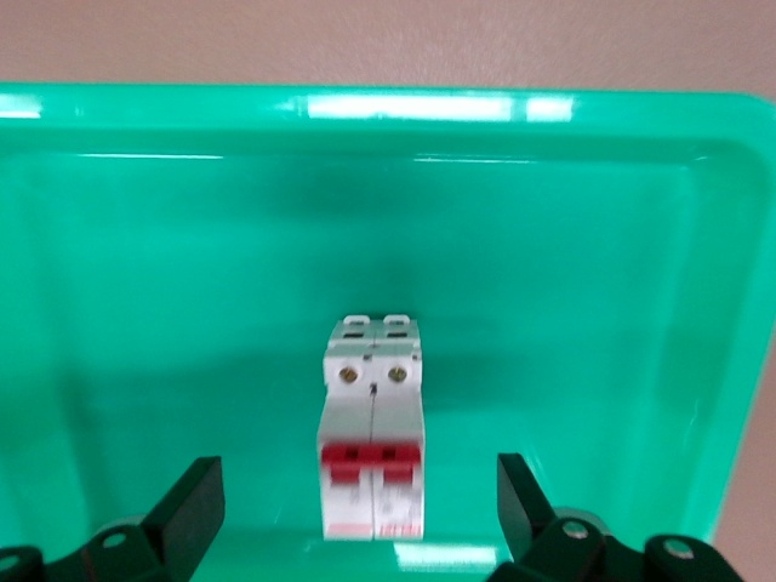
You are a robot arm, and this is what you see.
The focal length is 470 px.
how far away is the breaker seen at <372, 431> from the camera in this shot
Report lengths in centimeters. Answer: Somewhere near 15.6cm.
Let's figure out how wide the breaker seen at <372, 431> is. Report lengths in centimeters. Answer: Around 3.5cm, I'd say.
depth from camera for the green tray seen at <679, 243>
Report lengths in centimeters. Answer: Depth: 19.5cm.
